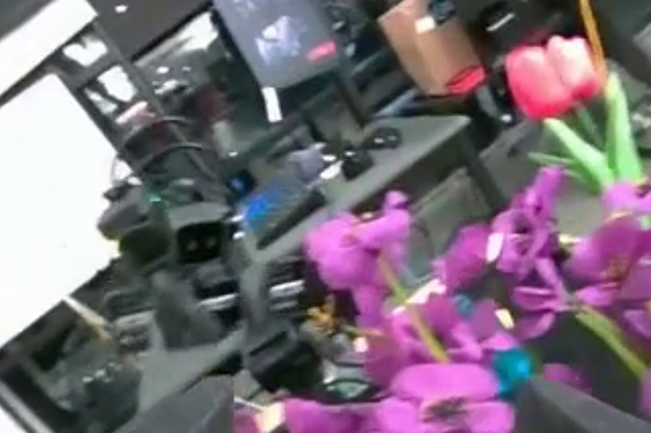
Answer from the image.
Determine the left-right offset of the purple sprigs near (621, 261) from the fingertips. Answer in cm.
Right: 7.9 cm
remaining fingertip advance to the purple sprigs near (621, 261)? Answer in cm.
Approximately 9.6 cm
